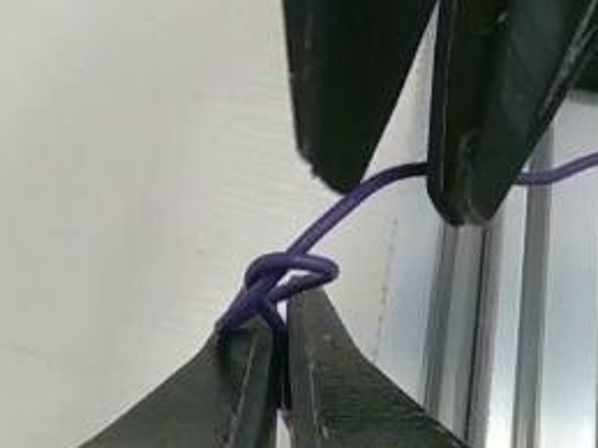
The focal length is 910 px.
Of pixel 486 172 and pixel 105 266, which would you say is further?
pixel 105 266

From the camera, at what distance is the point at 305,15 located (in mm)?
107

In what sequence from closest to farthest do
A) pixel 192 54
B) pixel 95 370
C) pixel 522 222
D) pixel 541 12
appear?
1. pixel 541 12
2. pixel 95 370
3. pixel 522 222
4. pixel 192 54

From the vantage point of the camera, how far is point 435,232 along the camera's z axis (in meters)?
0.353

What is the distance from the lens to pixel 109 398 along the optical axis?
30.9 cm

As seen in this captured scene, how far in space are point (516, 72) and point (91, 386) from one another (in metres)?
0.239

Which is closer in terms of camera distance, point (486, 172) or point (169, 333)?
point (486, 172)

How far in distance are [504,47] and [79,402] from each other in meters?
0.242

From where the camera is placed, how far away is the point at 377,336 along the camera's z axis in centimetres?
32.9

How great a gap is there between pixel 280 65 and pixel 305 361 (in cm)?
29.1

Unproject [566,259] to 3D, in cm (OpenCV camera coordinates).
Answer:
(10.3, 1.4, 35.1)

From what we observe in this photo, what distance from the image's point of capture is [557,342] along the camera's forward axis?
1.094 ft

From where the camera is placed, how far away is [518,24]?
100mm

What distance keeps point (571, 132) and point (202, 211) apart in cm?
15.8

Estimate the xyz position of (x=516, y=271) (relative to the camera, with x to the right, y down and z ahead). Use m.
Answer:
(0.083, 0.018, 0.347)

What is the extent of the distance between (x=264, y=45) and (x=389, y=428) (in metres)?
0.319

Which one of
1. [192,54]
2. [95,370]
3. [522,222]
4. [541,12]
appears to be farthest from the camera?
[192,54]

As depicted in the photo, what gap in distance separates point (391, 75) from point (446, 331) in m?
0.227

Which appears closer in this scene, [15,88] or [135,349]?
[135,349]

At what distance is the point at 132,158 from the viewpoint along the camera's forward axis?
0.356 m

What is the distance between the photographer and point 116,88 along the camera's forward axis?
1.219 ft

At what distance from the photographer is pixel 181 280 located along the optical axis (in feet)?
1.090

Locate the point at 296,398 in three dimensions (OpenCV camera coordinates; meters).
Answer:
(0.000, 0.018, 0.095)
